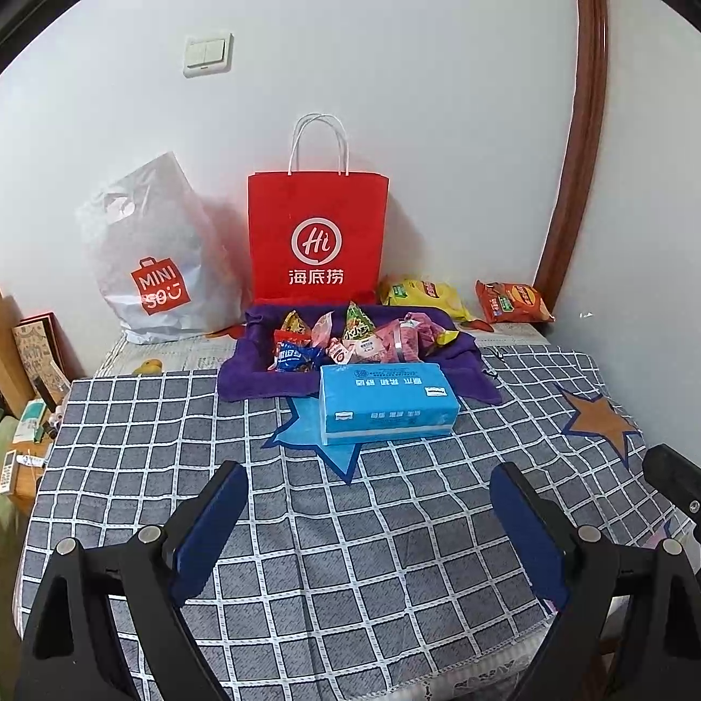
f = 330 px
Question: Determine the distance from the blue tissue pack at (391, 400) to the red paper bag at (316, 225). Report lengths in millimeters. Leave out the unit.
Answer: 323

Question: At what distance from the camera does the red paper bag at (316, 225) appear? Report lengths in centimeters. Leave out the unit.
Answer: 49.9

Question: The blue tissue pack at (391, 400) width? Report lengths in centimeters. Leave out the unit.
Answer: 9.1

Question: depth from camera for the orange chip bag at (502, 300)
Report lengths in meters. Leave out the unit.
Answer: 0.692

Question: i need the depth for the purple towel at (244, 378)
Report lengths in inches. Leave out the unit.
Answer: 16.0

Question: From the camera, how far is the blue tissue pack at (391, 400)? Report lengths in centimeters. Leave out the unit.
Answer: 36.5

